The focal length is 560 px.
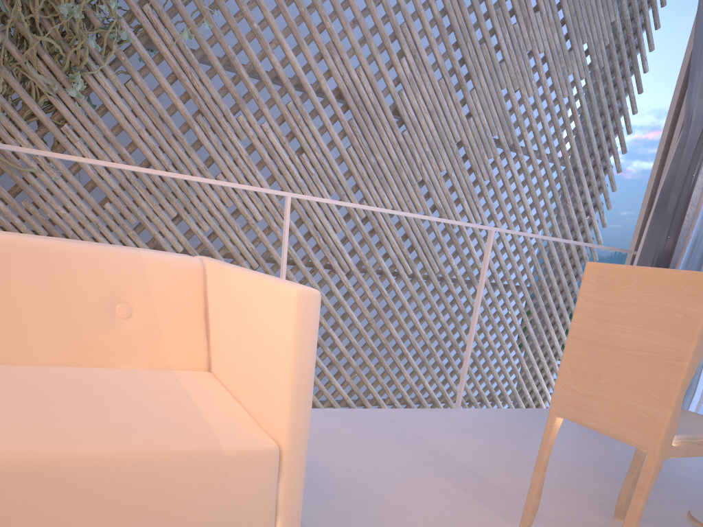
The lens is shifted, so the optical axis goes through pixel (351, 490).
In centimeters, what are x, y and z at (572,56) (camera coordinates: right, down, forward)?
(128, -250, 326)

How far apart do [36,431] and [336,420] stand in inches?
37.0

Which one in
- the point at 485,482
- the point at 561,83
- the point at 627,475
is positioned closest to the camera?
the point at 627,475

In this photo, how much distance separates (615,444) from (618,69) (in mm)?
3276

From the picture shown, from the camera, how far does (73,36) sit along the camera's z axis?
2.13m

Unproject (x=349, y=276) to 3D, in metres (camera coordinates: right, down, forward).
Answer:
(-0.01, -1.19, 3.15)

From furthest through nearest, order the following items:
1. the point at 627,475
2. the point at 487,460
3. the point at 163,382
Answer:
the point at 487,460 > the point at 627,475 > the point at 163,382

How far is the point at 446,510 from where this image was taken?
3.14ft

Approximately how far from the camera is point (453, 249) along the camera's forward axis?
15.2 feet

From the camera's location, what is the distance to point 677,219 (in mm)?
1580

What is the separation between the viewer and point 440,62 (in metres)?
2.88

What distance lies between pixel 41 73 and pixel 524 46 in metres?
2.47

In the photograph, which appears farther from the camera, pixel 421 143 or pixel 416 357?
pixel 416 357

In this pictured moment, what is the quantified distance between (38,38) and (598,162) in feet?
10.6

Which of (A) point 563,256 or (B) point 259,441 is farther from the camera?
(A) point 563,256

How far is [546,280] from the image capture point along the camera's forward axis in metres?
4.06

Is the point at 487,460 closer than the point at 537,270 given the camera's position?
Yes

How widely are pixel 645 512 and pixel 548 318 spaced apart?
3297 mm

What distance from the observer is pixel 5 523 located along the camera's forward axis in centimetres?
47

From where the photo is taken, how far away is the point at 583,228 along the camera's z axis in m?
3.85

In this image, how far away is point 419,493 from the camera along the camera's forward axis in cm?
102

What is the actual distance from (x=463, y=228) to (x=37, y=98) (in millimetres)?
2196

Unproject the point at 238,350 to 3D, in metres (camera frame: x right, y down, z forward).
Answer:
(-0.13, -0.17, 0.67)
